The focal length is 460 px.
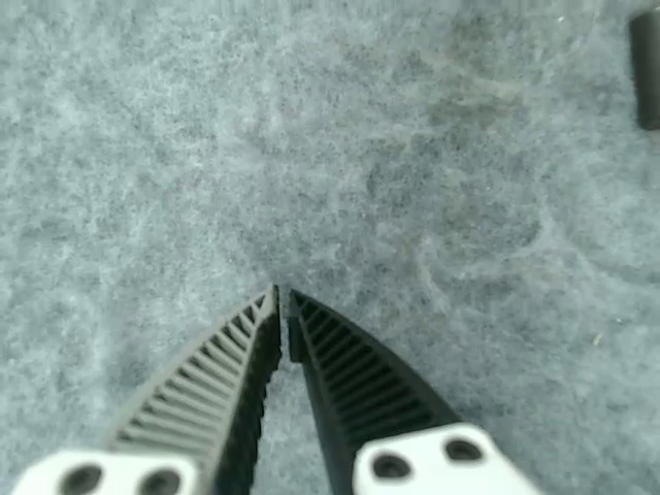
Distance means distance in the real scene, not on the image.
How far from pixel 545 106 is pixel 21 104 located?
159mm

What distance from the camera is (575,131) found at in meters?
0.149

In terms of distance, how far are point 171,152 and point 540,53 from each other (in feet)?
0.392

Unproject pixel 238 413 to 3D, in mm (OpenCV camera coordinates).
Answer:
(-17, 31, 88)

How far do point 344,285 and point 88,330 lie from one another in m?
0.076

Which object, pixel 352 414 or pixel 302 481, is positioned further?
pixel 302 481

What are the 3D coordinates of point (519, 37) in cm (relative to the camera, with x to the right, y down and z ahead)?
(6.0, -6.7, 14.8)

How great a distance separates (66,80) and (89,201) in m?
0.036

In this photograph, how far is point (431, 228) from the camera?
14.4 cm

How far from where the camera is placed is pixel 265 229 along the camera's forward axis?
14.0cm

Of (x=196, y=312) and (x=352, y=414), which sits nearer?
(x=352, y=414)

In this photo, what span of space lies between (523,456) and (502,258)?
0.062 metres

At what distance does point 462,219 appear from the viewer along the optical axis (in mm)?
145

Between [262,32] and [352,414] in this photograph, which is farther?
[262,32]

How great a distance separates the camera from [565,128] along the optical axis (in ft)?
0.487

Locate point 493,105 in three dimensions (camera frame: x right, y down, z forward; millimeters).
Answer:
(52, -45, 146)

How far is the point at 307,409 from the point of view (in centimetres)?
14.1

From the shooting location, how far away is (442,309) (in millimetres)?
144

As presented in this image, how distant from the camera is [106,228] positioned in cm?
13.7

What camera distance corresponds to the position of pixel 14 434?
0.134 m

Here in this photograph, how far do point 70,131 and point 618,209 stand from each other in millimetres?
171
